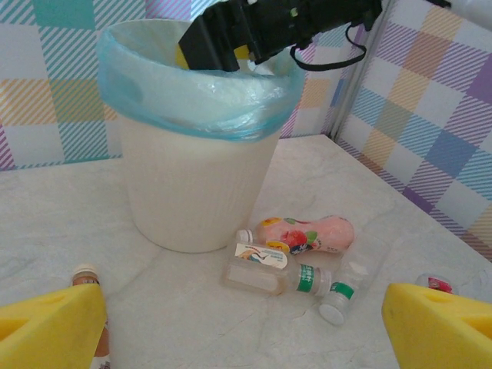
Taking max over x of the image's centre point and the green-labelled bottle at <346, 292>, which would be picked, the centre or the object?

The object.

The green-labelled bottle at <346, 292> would end up on which side, left or right, if the picture were turned through 180°?

Left.

